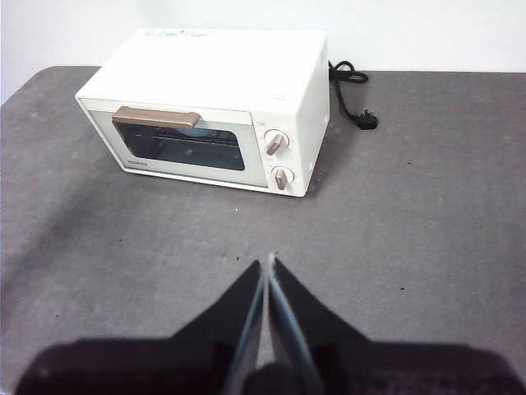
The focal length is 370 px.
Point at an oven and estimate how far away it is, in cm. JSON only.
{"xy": [209, 107], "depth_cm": 51.3}
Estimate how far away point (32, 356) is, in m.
0.531
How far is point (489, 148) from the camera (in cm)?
65.7
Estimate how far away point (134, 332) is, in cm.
53.4
